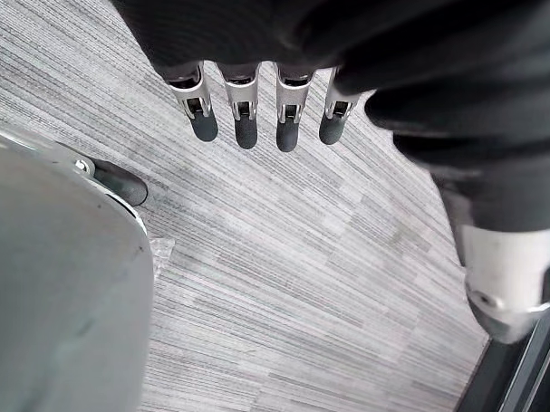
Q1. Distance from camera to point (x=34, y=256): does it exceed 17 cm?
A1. No.

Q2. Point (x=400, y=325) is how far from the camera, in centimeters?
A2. 91.2 cm.

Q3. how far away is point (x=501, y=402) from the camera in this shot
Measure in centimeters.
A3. 100.1 cm.

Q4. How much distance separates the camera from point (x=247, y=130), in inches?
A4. 6.6 in.

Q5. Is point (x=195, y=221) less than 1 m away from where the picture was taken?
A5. Yes.

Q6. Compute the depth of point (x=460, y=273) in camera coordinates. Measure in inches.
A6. 39.3 in.

